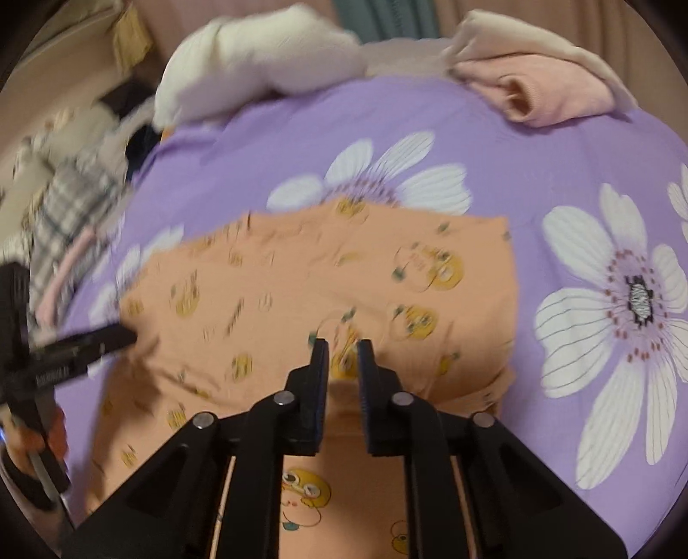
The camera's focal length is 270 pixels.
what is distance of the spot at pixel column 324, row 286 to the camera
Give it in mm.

It's 201 mm away.

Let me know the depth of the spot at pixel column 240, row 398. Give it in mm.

About 163 mm from the camera.

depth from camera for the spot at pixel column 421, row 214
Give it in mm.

I'd estimate 214 mm.

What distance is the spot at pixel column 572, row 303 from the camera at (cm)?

Approximately 13.3 cm.

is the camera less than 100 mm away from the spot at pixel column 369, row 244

nope

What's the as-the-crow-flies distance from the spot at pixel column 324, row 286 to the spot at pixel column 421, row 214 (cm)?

Close to 10.2 cm.

